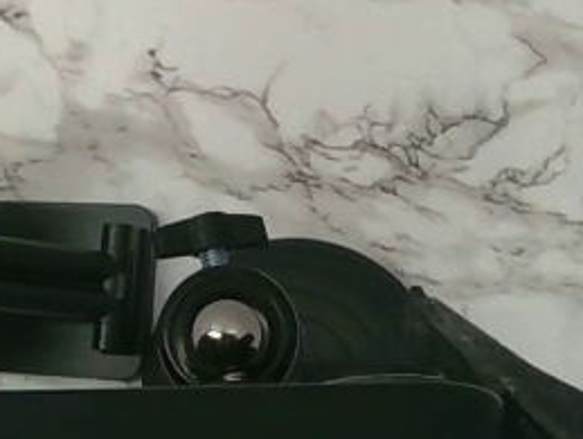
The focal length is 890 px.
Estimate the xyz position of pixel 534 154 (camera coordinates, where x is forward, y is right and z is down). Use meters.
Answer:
(0.344, 0.092, -0.025)

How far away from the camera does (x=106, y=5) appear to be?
37.9cm

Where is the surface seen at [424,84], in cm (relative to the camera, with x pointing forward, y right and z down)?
(35.5, 5.2, -5.4)

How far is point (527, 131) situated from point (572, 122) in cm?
1.7

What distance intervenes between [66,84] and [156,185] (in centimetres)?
6.2

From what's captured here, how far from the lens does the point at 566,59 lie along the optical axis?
1.145 feet

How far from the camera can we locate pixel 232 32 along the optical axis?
0.369 metres

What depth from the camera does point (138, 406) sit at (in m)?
0.087

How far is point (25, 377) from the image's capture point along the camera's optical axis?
0.353 m

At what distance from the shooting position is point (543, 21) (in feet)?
1.157

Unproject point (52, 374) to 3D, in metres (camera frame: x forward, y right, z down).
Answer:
(0.347, -0.095, 0.062)

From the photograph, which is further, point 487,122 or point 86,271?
point 487,122

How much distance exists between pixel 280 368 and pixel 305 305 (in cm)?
6.4

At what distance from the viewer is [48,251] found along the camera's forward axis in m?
0.315

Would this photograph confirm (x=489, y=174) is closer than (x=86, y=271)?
No

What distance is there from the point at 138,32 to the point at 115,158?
0.184 feet

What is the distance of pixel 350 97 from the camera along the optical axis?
14.08 inches

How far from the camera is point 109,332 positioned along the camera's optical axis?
0.330 m

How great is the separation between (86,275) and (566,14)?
21.1 centimetres

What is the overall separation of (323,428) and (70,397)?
0.083ft
